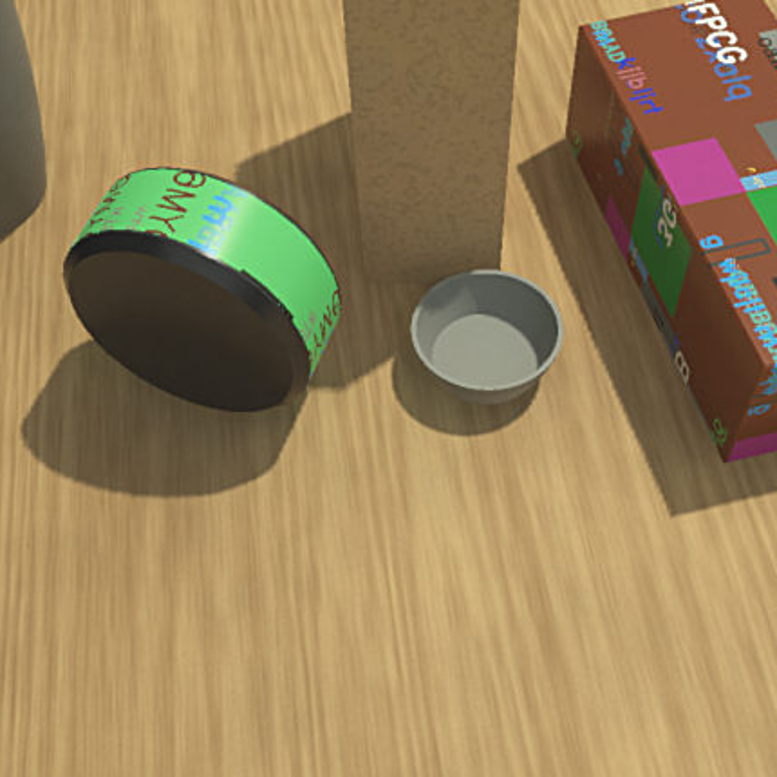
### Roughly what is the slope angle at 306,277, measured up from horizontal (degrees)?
62 degrees

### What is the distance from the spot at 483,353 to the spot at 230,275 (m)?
0.11 m

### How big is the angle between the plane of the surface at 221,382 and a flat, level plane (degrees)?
90 degrees

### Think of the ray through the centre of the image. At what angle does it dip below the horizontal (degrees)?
55 degrees

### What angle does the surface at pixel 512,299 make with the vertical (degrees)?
20 degrees

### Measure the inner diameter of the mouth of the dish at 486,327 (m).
0.05 m

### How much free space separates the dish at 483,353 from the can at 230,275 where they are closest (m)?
0.03 m

